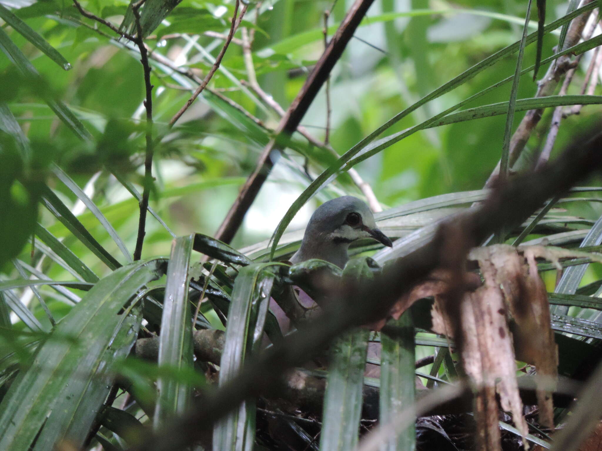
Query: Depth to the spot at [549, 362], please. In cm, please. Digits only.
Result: 44.3
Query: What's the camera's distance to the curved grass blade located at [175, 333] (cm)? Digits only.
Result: 47.6
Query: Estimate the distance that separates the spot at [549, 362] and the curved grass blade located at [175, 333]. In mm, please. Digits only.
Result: 199
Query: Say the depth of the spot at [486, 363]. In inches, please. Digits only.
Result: 17.5
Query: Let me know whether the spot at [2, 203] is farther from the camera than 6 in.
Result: yep
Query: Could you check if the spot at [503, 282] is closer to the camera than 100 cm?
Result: yep
